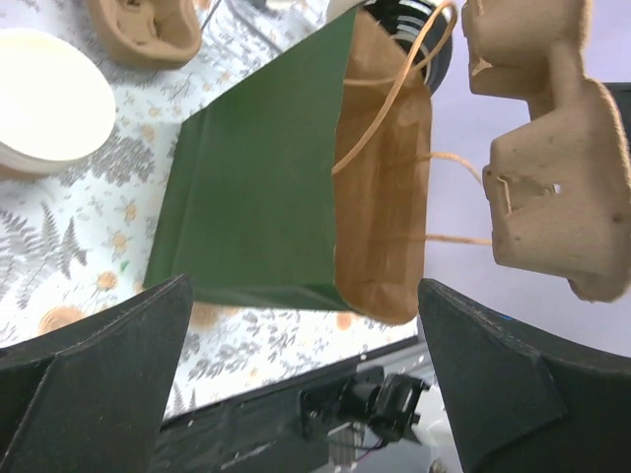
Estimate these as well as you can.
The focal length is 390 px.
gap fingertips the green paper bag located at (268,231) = 6 inches
